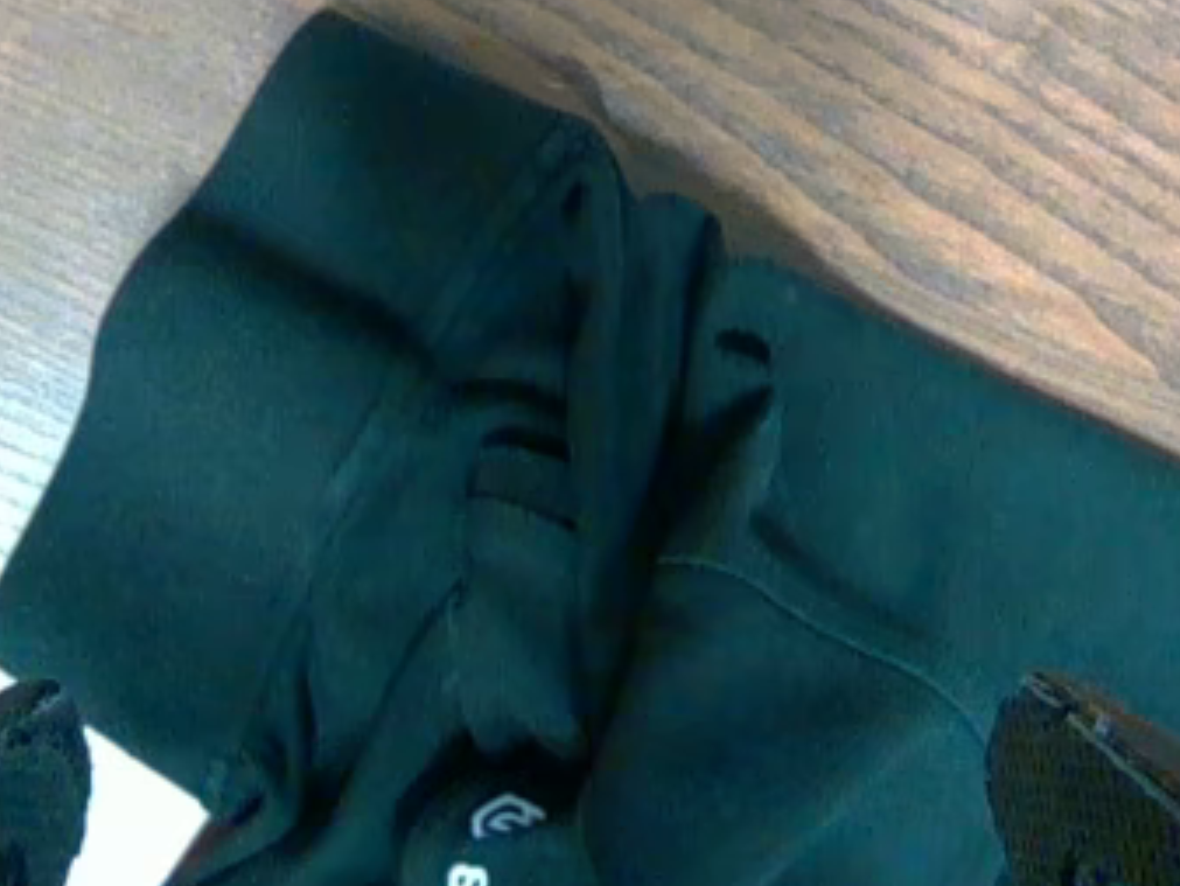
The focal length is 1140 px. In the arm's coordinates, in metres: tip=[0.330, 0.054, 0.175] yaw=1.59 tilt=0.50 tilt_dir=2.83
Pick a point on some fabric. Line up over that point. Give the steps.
Fabric: pixel (540, 523)
Spot straight below the gripper: (407, 496)
Gap right in the picture ≈ 0.029 m
Gap up in the picture ≈ -0.006 m
Picture right, in the arm's axes = (cos(yaw), sin(yaw)) = (cos(1.59), sin(1.59)) = (-0.019, 1.000)
Picture up, in the arm's axes = (-sin(yaw), cos(yaw)) = (-1.000, -0.019)
Move = gap right × picture right + gap up × picture up = 0.029 × (-0.019, 1.000) + (-0.006) × (-1.000, -0.019) = (0.005, 0.029) m
Target = tip + move = (0.330, 0.054) + (0.005, 0.029) = (0.335, 0.083) m
Length of the move = √(0.005² + 0.029²) = 0.029 m
Lined up before the move (within 0.02 m)? 0.029 ≥ 0.02, so no
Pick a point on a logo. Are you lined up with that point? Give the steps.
Logo: pixel (509, 814)
Spot straight below the gripper: (407, 496)
Gap right in the picture ≈ 0.024 m
Gap up in the picture ≈ -0.072 m
Picture right, in the arm's axes = (cos(yaw), sin(yaw)) = (cos(1.59), sin(1.59)) = (-0.019, 1.000)
Picture up, in the arm's axes = (-sin(yaw), cos(yaw)) = (-1.000, -0.019)
Move = gap right × picture right + gap up × picture up = 0.024 × (-0.019, 1.000) + (-0.072) × (-1.000, -0.019) = (0.072, 0.025) m
Target = tip + move = (0.330, 0.054) + (0.072, 0.025) = (0.402, 0.079) m
Length of the move = √(0.072² + 0.025²) = 0.076 m
Lined up (within 0.02 m)? 0.076 ≥ 0.02, so no
